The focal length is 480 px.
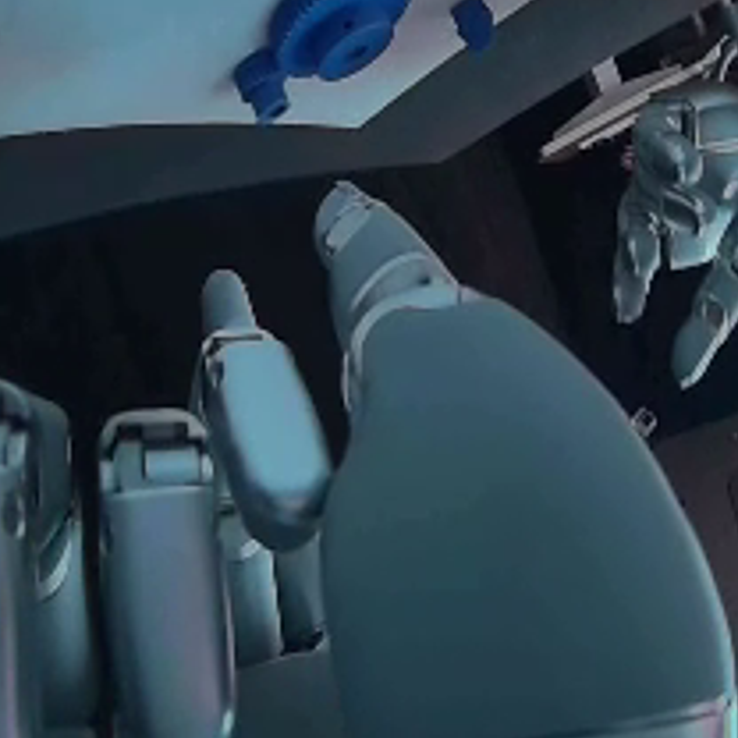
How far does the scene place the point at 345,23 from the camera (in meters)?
0.162

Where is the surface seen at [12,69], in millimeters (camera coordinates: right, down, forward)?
(-103, -70, 105)

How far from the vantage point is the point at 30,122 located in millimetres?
130

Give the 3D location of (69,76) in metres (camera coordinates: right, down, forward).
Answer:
(-0.096, -0.076, 0.125)

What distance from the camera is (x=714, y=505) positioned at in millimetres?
2188

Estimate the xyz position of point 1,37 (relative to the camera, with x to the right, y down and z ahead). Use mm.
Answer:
(-97, -71, 92)

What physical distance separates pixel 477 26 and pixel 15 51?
0.209 m

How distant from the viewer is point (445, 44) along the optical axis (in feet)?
0.897

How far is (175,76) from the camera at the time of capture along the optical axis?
0.163m

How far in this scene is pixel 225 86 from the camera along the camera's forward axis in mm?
191

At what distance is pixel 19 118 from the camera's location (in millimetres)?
125

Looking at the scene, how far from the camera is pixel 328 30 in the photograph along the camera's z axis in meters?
0.164

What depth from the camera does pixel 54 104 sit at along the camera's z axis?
132 millimetres
